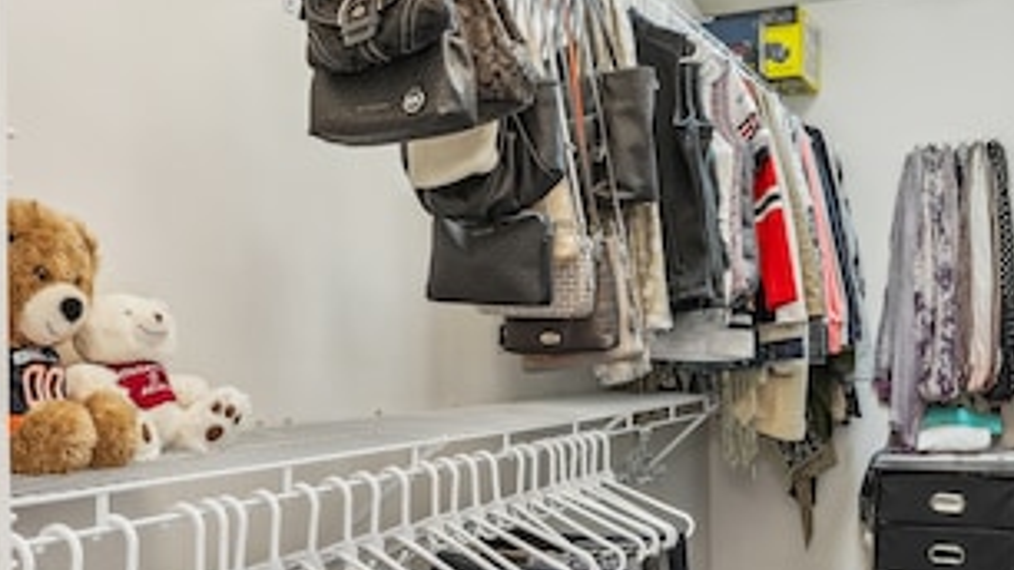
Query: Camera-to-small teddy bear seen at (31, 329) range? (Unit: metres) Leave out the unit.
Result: 1.59
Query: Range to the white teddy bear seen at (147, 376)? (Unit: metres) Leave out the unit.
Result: 1.72
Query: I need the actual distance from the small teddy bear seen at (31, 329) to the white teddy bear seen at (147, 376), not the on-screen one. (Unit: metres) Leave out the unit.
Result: 0.17
